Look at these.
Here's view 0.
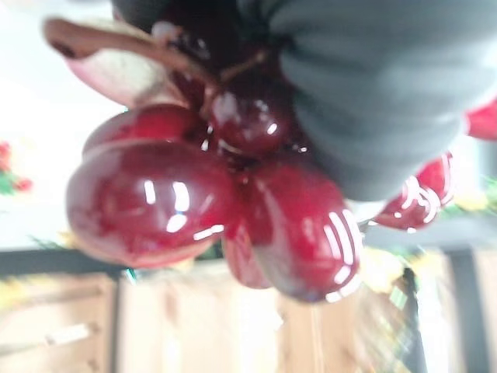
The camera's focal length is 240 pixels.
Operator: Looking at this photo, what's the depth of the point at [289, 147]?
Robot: It's about 6.7 cm away.
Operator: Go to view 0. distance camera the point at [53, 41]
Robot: Its depth is about 6.0 cm.
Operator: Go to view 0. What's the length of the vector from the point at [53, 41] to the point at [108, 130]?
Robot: The distance is about 2.4 cm.
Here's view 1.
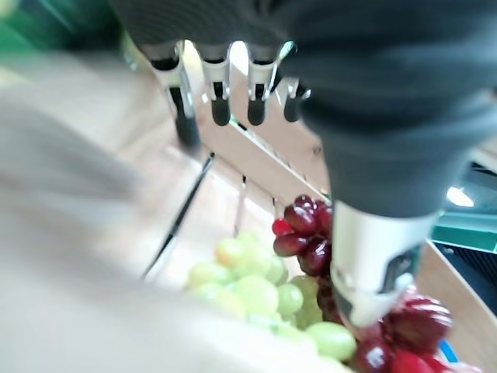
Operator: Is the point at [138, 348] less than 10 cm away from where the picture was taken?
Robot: yes
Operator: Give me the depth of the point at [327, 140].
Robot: It's roughly 6.4 cm from the lens.
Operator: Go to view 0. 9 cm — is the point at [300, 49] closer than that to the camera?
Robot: yes
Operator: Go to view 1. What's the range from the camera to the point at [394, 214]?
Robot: Looks like 6.8 cm.
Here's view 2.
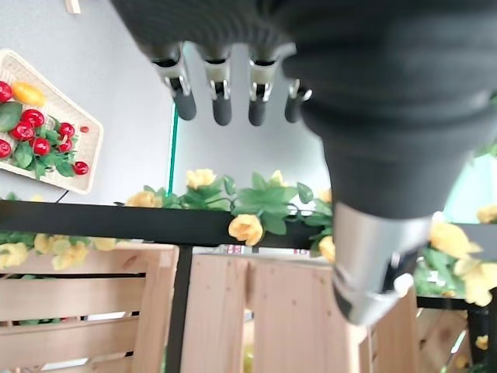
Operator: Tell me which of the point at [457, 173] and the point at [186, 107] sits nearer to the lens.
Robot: The nearer one is the point at [457, 173].
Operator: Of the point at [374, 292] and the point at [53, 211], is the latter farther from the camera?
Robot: yes
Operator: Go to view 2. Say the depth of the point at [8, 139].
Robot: About 72.2 cm from the camera.
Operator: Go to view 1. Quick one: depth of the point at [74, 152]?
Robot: Approximately 14.6 cm.
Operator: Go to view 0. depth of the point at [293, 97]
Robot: Estimated at 6.0 cm.
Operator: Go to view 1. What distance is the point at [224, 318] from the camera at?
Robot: The depth is 8.6 cm.
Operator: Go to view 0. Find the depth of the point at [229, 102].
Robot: It's 6.0 cm away.
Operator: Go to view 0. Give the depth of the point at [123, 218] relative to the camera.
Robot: About 5.1 cm from the camera.
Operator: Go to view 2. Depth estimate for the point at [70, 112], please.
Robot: Close to 95.4 cm.
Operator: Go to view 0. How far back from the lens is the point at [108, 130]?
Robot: Around 6.7 cm.
